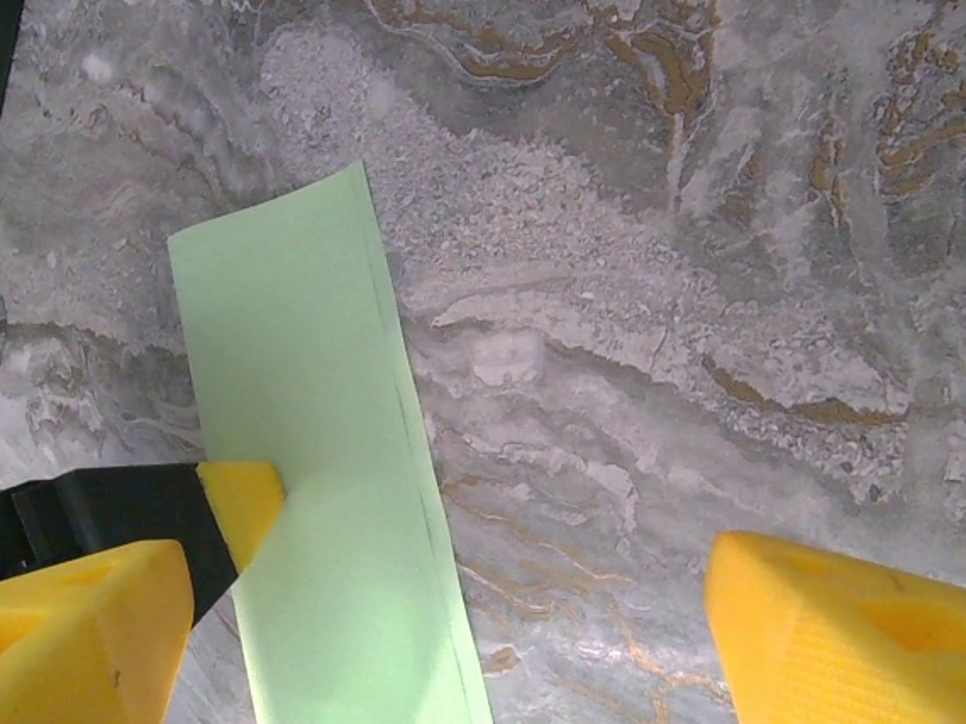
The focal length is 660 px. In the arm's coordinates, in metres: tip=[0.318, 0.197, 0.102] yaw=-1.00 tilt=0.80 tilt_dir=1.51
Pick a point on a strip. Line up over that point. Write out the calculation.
Strip: pixel (329, 472)
Spot straight below the gripper: (674, 459)
Error right in the image ≈ -0.124 m
Error up in the image ≈ -0.019 m
Image right, in the arm's axes = (cos(yaw), sin(yaw)) = (cos(-1.00), sin(-1.00)) = (0.540, -0.841)
Image up, in the arm's axes = (-sin(yaw), cos(yaw)) = (0.841, 0.540)
Move = error right × image right + error up × image up = -0.124 × (0.540, -0.841) + (-0.019) × (0.841, 0.540) = (-0.083, 0.094) m
Target = tip + move = (0.318, 0.197) + (-0.083, 0.094) = (0.235, 0.291) m
Length of the move = √((-0.083)² + 0.094²) = 0.125 m
Lined up to begin with (within 0.02 m)? 0.125 ≥ 0.02, so no
